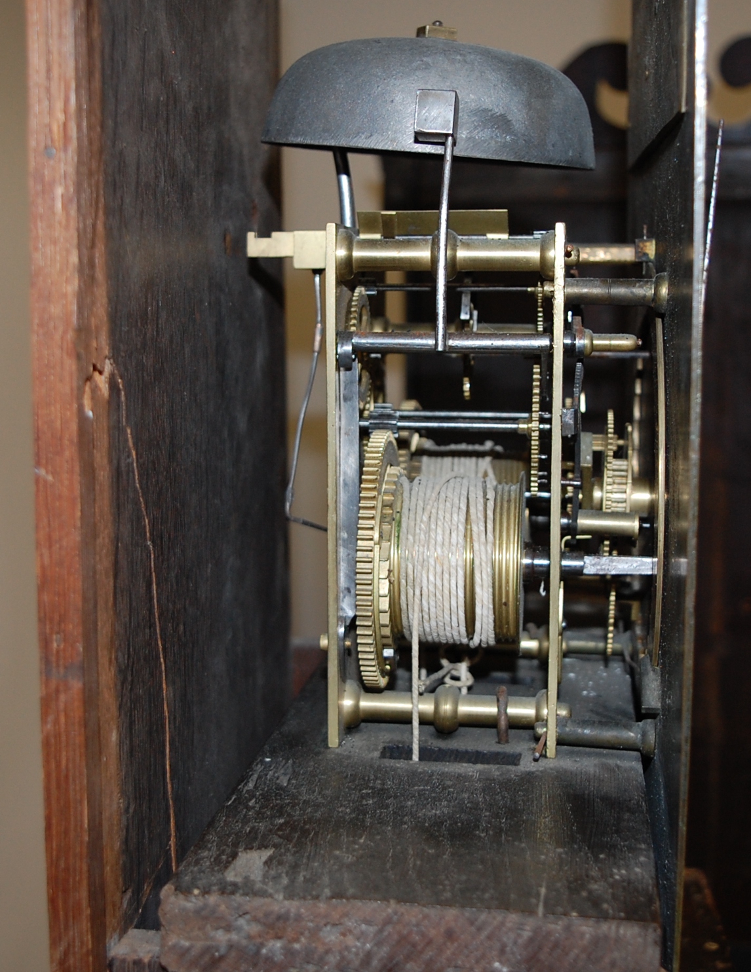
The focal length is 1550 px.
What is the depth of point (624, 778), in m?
0.399
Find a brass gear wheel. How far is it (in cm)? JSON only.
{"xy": [377, 558], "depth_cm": 41.3}
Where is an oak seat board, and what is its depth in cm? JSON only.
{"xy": [431, 829], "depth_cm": 37.3}
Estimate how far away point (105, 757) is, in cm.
36.9
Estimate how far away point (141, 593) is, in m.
0.387
